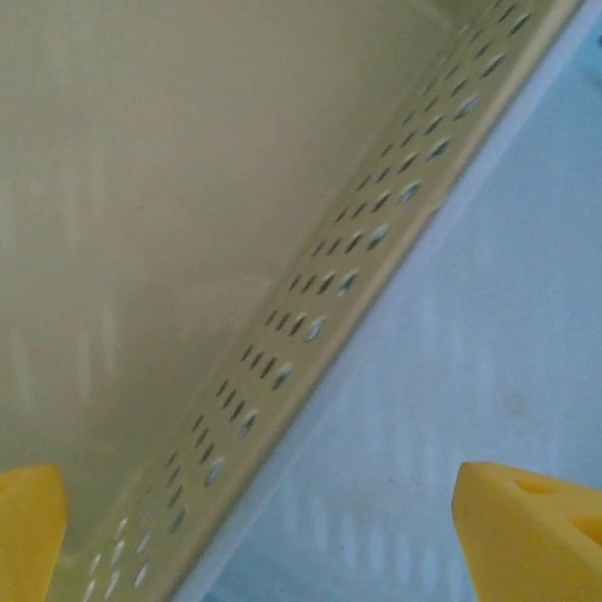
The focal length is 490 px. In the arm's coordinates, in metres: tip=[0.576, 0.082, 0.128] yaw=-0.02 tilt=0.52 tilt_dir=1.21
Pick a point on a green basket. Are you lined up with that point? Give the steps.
Green basket: pixel (286, 363)
Where the gripper would land: (241, 458)
Error right in the image ≈ 0.015 m
Error up in the image ≈ 0.020 m
Image right, in the arm's axes = (cos(yaw), sin(yaw)) = (cos(-0.02), sin(-0.02)) = (1.000, -0.020)
Image up, in the arm's axes = (-sin(yaw), cos(yaw)) = (0.020, 1.000)
Move = error right × image right + error up × image up = 0.015 × (1.000, -0.020) + 0.020 × (0.020, 1.000) = (0.015, 0.020) m
New position = tip + move = (0.576, 0.082) + (0.015, 0.020) = (0.591, 0.102) m
Distance to move = √(0.015² + 0.020²) = 0.025 m
Lined up (within 0.02 m)? 0.025 ≥ 0.02, so no
